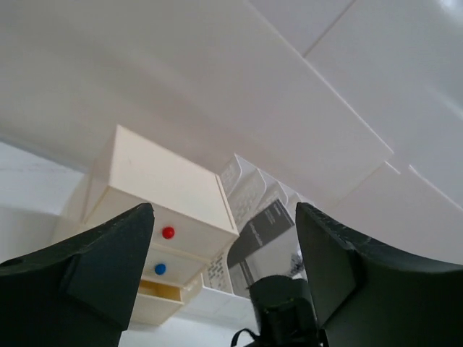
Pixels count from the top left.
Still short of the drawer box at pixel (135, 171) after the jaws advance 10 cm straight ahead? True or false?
True
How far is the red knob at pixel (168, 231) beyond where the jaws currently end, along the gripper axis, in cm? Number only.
12
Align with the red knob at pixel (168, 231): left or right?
left
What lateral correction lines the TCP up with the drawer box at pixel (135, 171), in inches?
left: 5
